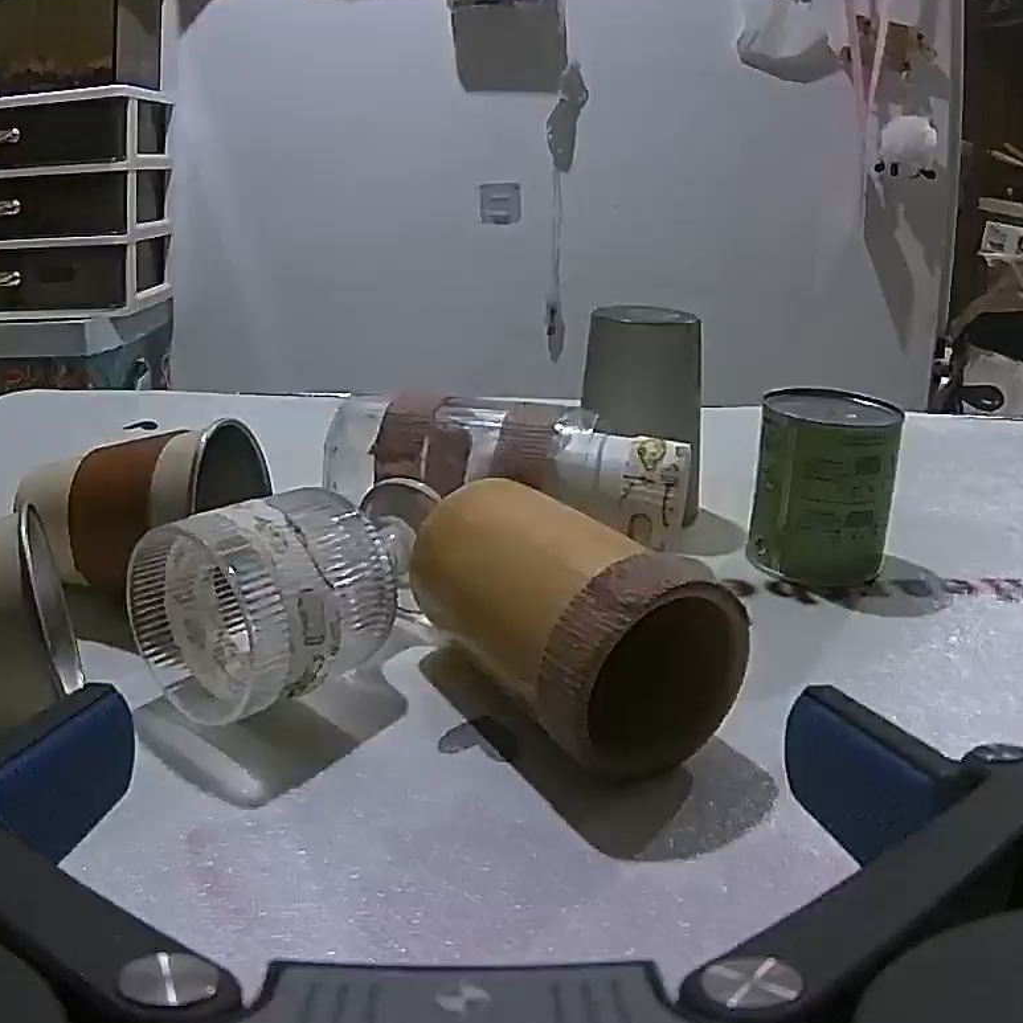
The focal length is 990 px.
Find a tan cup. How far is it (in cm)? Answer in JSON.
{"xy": [597, 629], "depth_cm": 29.6}
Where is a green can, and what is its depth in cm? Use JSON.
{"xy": [826, 461], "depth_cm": 44.8}
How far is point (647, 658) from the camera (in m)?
0.34
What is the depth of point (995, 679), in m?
0.37
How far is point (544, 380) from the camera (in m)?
1.41
